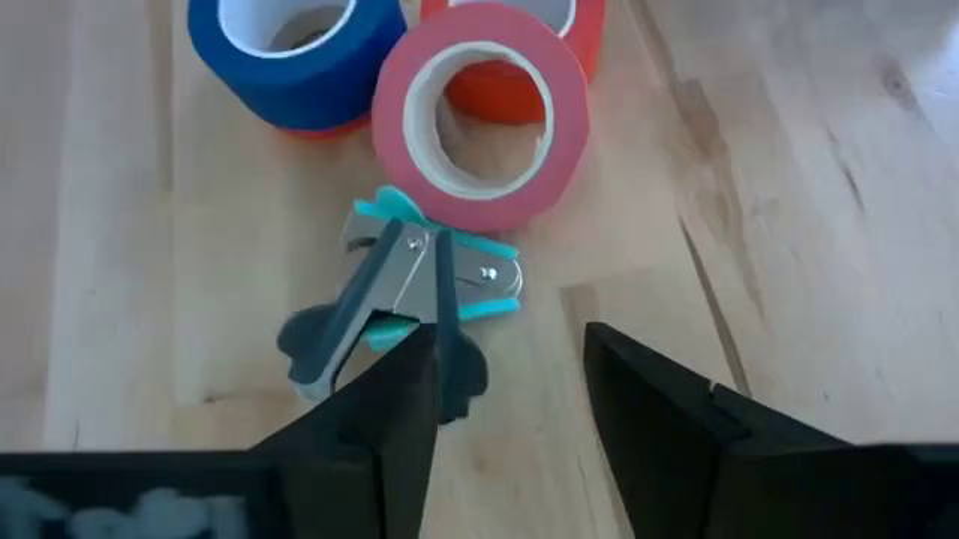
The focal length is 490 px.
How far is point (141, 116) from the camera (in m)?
0.20
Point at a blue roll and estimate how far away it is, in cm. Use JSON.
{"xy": [304, 84], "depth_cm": 13.7}
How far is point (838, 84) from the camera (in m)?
0.17
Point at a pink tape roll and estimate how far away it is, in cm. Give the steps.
Position in the image: (481, 32)
Edge pixels: (373, 117), (588, 117)
Size in pixels = 588 - 373 = 215 px
Physical size ≈ 6.0 cm
Distance = focal length × physical size / size in pixels = 490 × 6.0 / 215 = 13.7 cm
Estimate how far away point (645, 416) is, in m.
0.08
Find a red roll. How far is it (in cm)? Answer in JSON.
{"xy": [490, 92], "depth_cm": 15.9}
